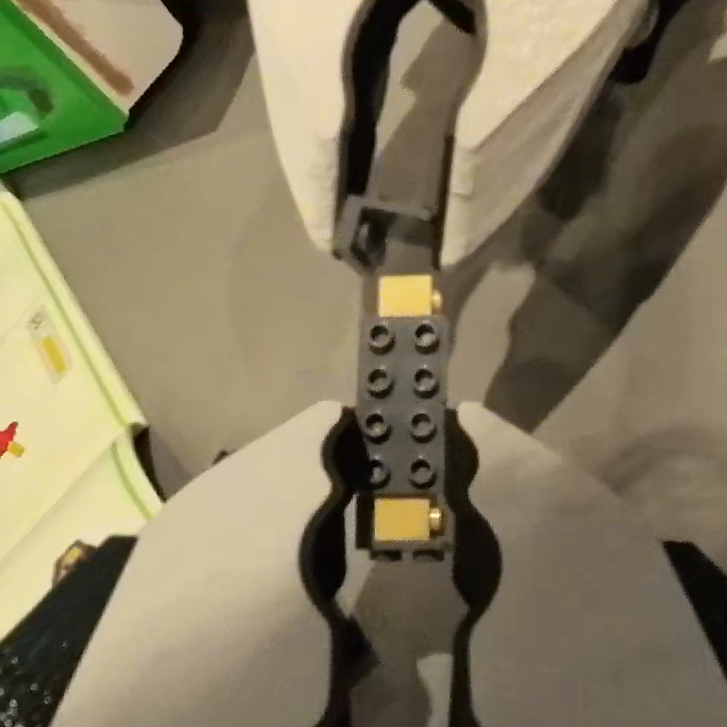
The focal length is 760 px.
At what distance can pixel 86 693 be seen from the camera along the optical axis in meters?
0.07

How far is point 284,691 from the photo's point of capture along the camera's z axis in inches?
2.82

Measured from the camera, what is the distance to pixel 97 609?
8.2 centimetres

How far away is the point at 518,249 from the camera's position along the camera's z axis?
0.657 ft

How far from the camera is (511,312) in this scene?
7.55 inches

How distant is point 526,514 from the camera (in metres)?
0.10

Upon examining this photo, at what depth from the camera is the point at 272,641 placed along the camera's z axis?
7.7cm

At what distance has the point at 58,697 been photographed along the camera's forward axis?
0.234ft
